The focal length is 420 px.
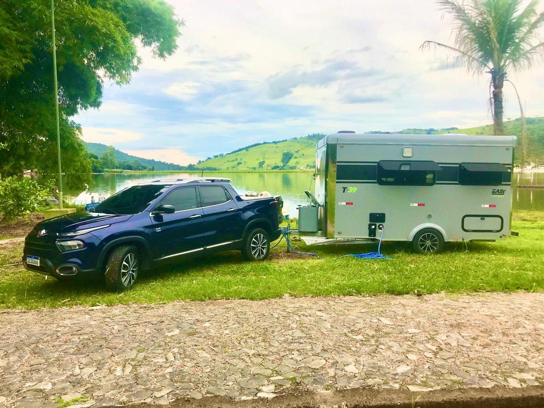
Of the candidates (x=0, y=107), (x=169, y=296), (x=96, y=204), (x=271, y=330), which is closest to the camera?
(x=271, y=330)

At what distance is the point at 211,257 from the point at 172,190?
2503 millimetres

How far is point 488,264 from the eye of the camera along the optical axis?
350 inches

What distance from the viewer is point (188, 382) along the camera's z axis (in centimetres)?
359

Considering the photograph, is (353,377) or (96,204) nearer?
(353,377)

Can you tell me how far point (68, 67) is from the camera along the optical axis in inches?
738

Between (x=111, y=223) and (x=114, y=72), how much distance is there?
16.6m

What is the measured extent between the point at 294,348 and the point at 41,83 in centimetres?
1848

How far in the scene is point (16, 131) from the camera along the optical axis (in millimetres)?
17812

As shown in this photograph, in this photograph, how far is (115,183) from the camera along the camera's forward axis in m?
35.4

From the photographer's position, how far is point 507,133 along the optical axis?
1761 cm

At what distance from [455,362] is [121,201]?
21.0 ft

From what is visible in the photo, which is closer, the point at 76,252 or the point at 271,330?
the point at 271,330

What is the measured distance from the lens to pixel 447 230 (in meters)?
10.2

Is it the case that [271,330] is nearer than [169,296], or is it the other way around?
[271,330]

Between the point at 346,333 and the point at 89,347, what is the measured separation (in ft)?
9.10

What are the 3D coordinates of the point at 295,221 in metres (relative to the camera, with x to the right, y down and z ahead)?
(1.02, 0.76, 18.05)

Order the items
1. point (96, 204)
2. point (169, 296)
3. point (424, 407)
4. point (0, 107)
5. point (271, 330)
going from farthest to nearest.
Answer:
point (0, 107), point (96, 204), point (169, 296), point (271, 330), point (424, 407)

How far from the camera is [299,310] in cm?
561

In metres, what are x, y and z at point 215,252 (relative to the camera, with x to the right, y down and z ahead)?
(-1.19, 1.01, 8.72)

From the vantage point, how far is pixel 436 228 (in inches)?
400

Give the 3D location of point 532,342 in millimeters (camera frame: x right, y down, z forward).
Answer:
(2822, 1503, 4508)

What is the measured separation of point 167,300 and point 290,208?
940 centimetres
